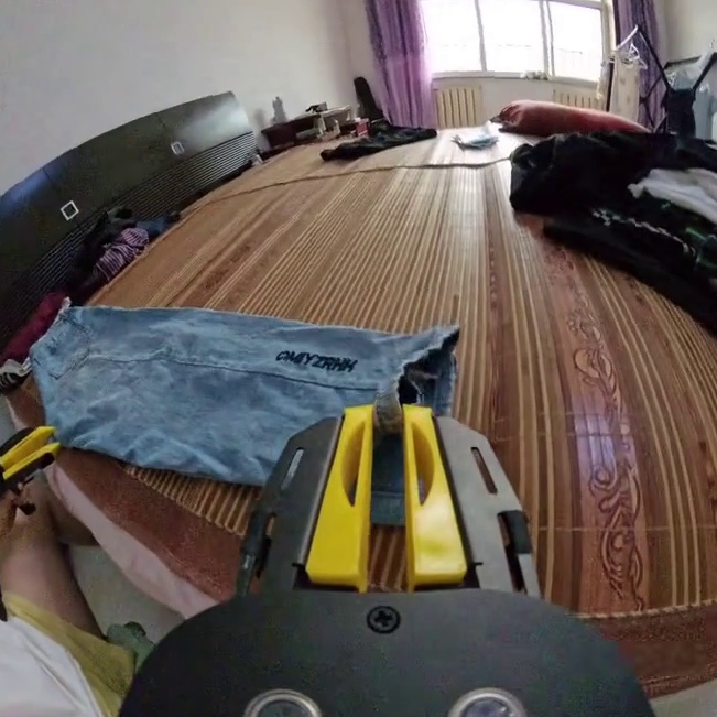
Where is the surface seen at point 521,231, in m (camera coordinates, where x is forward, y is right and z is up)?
(0.523, 0.309, 0.247)

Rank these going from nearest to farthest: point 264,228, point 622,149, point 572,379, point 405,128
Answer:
point 572,379, point 622,149, point 264,228, point 405,128

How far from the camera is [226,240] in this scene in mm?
878

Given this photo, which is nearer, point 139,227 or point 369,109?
point 139,227

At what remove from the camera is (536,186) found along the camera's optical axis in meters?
0.526

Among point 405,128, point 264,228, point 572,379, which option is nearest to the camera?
point 572,379

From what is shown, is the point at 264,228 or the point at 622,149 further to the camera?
the point at 264,228

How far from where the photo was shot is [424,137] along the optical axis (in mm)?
1442

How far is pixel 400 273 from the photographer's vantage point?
53.8 cm

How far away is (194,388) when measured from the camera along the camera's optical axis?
1.463 ft

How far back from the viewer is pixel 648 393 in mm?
234

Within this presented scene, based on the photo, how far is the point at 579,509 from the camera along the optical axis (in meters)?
0.196

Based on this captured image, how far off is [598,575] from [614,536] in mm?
34

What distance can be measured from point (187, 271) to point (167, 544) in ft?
2.384

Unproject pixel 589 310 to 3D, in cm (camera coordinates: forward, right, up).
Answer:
(33.7, 30.0, 6.7)

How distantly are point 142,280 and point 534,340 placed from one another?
108.8cm

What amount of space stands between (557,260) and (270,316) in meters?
0.494

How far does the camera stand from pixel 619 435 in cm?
22.0

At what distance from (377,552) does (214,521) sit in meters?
0.184

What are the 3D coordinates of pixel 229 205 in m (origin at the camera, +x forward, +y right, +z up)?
(1.185, -0.552, 0.647)

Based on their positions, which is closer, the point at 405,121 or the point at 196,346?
the point at 196,346

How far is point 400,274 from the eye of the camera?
53.5 cm

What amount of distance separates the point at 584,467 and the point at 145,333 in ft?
2.503
